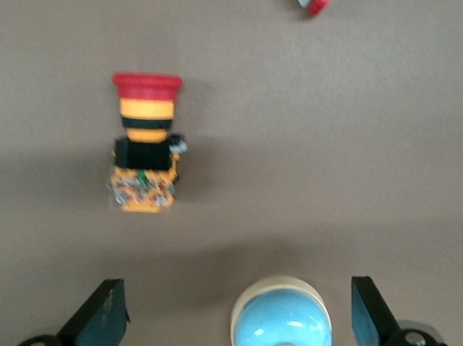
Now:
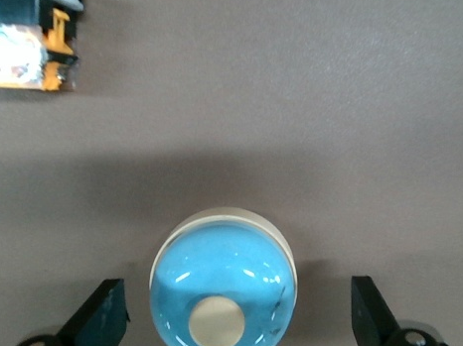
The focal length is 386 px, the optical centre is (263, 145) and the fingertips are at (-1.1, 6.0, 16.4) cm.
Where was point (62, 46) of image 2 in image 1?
[174, 175]
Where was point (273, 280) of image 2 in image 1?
[317, 328]
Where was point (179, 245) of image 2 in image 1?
[255, 309]
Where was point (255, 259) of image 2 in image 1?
[306, 317]
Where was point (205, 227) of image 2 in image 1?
[270, 295]
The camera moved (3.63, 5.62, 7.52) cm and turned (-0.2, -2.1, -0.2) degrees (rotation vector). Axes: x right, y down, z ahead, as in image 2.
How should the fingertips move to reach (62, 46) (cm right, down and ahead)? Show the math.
Match in image 1: (174, 175)
Lens distortion: small
With the camera's turn undone = (174, 175) rotated by (0.2, 2.1, 0.2) degrees = (189, 173)
Shift in x = 189 - 62 = 127 px
Pixels from centre = 189 - 263 = -74 px
Depth = (focal length × move right - pixels from centre × move ahead) / shift = (386 × 3.63 - (-74) × 7.52) / 127 = (1401.18 - (-556.48)) / 127 = 1957.66 / 127 = 15.4 cm
Right of the camera = (x - centre x) × depth / focal length = (62 - 263) × 15.4 / 386 = -8.0 cm
Down from the camera = (y - centre y) × depth / focal length = (46 - 145) × 15.4 / 386 = -3.9 cm
Offset = (right, down, depth) - fingertips = (-8.0, -3.9, 15.4) - (-1.1, 6.0, 16.4) = (-6.9, -9.9, -1.0) cm
Between the fingers? no
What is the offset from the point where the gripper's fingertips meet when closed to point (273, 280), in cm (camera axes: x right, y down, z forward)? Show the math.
Match in image 1: (317, 328)
Lens distortion: small
With the camera's turn undone = (317, 328) rotated by (0.2, 2.1, 0.2) degrees = (331, 328)
Shift in x = 331 - 273 = 58 px
Pixels from centre = 331 - 263 = 68 px
Depth = (focal length × move right - pixels from centre × move ahead) / shift = (386 × 3.63 - 68 × 7.52) / 58 = (1401.18 - 511.36) / 58 = 889.82 / 58 = 15.3 cm
Right of the camera = (x - centre x) × depth / focal length = (273 - 263) × 15.3 / 386 = 0.4 cm
Down from the camera = (y - centre y) × depth / focal length = (280 - 145) × 15.3 / 386 = 5.4 cm
Offset = (right, down, depth) - fingertips = (0.4, 5.4, 15.3) - (-1.1, 6.0, 16.4) = (1.5, -0.6, -1.1) cm
Between the fingers? yes
